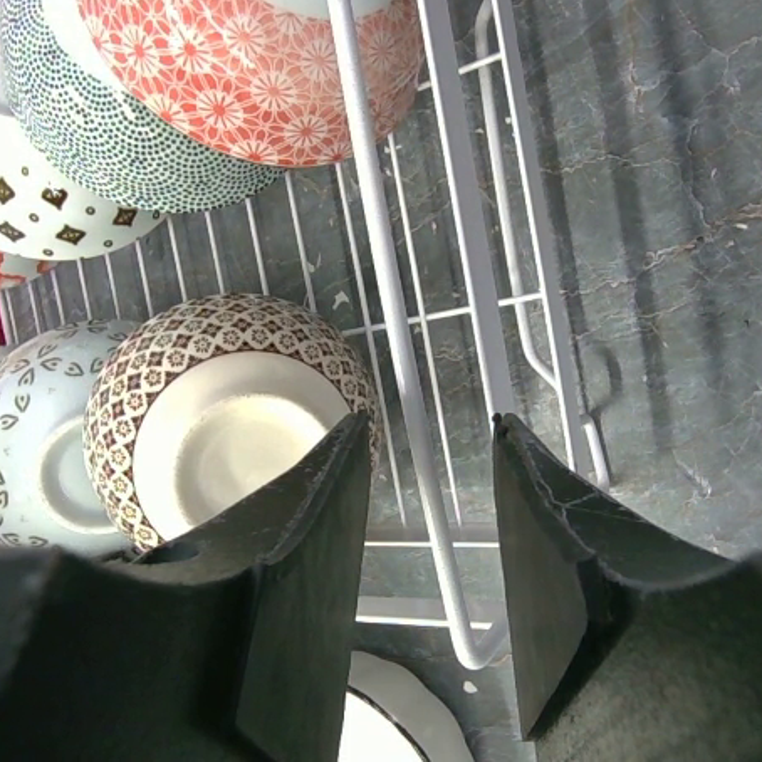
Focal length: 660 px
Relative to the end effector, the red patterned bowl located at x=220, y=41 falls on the left.
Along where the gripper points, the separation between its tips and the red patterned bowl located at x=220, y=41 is 9.5 cm.
